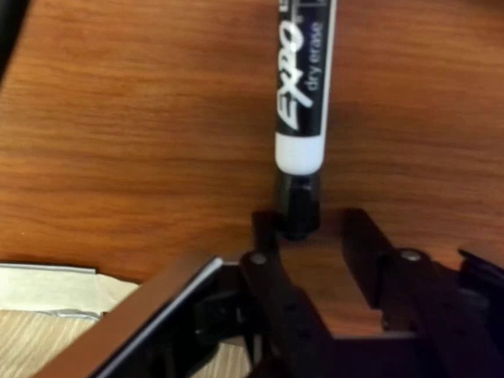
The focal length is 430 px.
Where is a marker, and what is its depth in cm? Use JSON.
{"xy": [303, 84], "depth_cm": 13.1}
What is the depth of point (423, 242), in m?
0.169
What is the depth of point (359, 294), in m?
0.181
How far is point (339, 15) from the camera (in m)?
0.140
